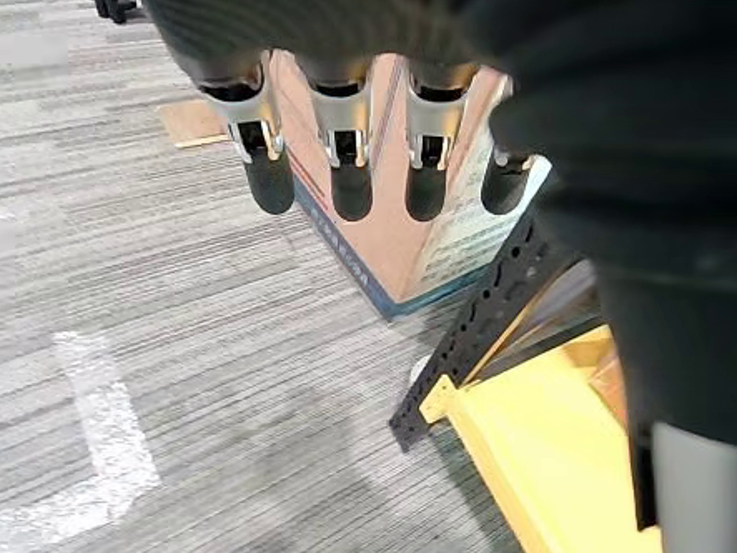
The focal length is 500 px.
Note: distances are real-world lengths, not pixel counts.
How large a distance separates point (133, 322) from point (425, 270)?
399 millimetres

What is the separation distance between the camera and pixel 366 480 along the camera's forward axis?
61.1cm

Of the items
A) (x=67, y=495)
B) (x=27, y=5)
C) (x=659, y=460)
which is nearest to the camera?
(x=659, y=460)

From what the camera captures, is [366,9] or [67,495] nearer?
[366,9]

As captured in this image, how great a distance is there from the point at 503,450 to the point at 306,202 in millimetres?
518

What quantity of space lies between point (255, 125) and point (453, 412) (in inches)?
16.53

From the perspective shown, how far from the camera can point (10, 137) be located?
0.855 meters

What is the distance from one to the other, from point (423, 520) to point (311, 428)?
17.7 cm

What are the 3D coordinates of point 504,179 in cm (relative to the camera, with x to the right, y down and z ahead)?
(4.1, -2.9, 14.8)

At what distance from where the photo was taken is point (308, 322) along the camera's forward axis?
0.733 meters

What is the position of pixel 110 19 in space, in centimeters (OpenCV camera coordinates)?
(-51.8, -51.8, 106.9)

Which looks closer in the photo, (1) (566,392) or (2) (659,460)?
(2) (659,460)

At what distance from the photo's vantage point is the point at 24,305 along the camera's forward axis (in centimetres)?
69.0

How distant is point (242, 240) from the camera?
804mm

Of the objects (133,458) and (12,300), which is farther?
(12,300)

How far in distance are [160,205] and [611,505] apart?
0.744m

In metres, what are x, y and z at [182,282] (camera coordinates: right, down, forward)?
(-0.268, 0.010, 0.746)

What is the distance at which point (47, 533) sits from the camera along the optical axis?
0.538 metres

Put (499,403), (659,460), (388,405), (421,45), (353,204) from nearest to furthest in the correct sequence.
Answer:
(659,460) → (421,45) → (353,204) → (499,403) → (388,405)

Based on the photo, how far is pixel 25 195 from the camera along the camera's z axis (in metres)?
0.794

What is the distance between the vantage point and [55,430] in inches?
23.72

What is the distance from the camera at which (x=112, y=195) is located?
2.691 feet

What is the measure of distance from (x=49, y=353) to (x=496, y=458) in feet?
1.845
